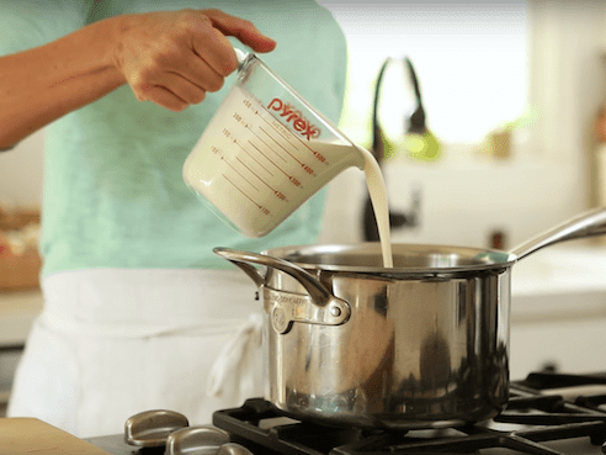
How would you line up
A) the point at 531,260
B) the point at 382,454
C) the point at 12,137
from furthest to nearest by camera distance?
the point at 531,260 → the point at 12,137 → the point at 382,454

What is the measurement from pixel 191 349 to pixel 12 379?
81 cm

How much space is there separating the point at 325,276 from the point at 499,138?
223 cm

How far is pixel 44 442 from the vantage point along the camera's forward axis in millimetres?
592

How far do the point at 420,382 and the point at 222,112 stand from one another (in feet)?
0.87

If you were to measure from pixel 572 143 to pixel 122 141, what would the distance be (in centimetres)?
212

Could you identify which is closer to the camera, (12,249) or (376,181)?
(376,181)

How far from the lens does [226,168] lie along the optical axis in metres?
0.68

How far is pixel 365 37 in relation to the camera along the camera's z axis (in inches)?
101

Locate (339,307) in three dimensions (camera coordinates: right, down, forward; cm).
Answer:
(2, 5, 55)

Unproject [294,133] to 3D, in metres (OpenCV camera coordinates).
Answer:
(-0.01, -0.07, 0.65)

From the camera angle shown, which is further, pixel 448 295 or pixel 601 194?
pixel 601 194

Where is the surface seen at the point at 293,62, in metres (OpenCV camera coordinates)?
(-0.01, -0.19, 0.99)

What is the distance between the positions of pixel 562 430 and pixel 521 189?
2.18m

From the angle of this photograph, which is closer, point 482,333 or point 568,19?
point 482,333

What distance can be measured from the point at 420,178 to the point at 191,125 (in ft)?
5.46

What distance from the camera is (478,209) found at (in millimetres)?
2623

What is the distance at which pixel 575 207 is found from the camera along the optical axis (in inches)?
110

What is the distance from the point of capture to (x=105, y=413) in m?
0.93

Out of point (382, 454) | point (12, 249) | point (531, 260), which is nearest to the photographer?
point (382, 454)

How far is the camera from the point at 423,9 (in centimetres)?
258

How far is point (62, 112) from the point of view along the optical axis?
806mm

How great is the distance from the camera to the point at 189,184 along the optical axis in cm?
73
